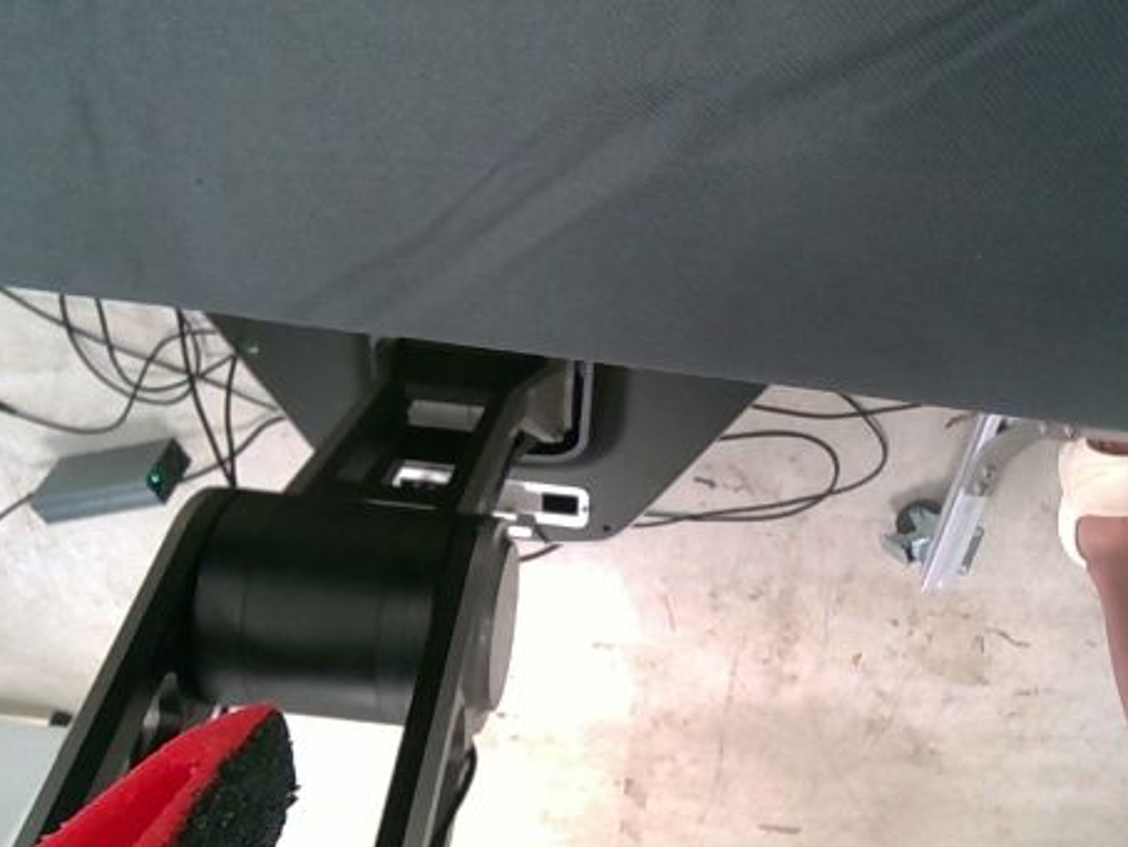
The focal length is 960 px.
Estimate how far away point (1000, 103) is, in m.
0.173
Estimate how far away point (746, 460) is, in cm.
147.3
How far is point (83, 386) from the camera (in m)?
1.432
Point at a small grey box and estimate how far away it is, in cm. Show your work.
Pixel: (125, 478)
Edge pixels: (36, 493), (188, 467)
Span in the image = √((188 - 36)² + (493 - 467)²) = 154 px
True span ≈ 23.1 cm
Distance = focal length × true span / span in the image = 960 × 23.1 / 154 = 144.0 cm
